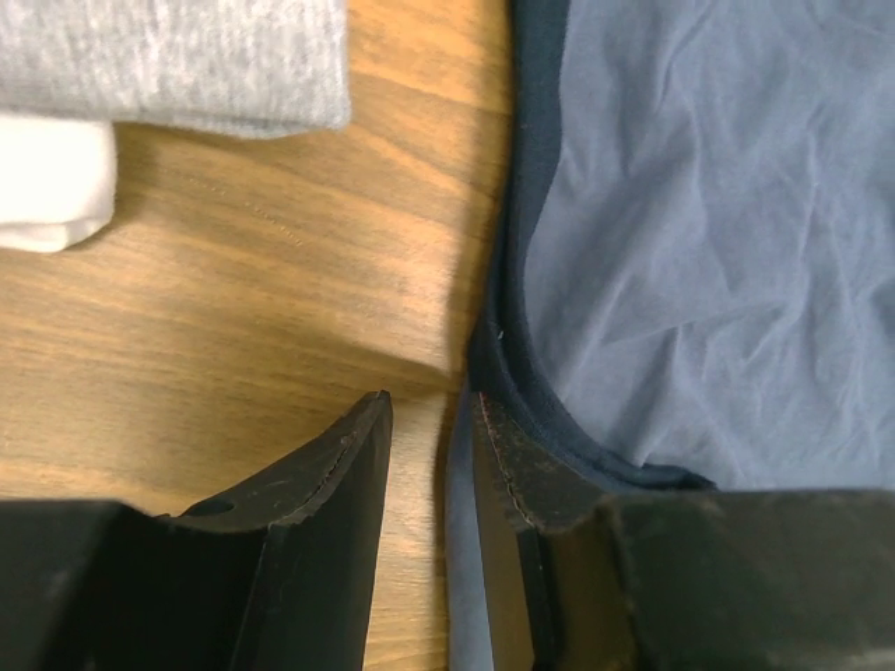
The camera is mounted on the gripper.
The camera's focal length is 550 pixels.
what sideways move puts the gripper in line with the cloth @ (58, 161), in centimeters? Left by 6.3 centimetres
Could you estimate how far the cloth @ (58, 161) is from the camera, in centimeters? 9.4 centimetres
